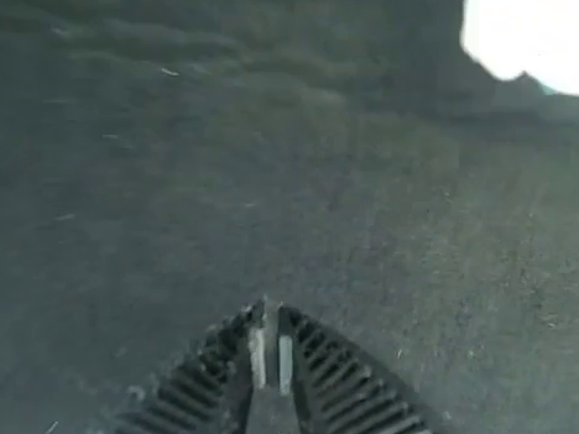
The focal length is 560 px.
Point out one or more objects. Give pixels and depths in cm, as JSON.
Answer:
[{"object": "bare black table", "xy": [92, 160], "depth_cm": 17.5}]

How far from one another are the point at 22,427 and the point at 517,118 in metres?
0.200

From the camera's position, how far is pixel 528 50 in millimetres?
162

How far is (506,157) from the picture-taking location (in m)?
0.172

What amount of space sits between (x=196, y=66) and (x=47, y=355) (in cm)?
11.2

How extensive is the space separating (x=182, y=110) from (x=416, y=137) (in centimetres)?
7.1

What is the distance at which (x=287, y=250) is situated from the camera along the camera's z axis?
0.183 m

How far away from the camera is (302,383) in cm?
10.1

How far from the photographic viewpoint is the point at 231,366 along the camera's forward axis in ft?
0.345

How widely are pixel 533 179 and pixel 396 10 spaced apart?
6.7 cm

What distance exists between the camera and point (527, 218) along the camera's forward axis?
7.01 inches

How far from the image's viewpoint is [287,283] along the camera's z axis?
0.186 metres

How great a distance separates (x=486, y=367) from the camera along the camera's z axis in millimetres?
195

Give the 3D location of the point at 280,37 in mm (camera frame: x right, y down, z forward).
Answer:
(-3, -52, 163)

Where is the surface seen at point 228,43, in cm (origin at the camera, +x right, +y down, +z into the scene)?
(-1.8, -5.0, 16.4)
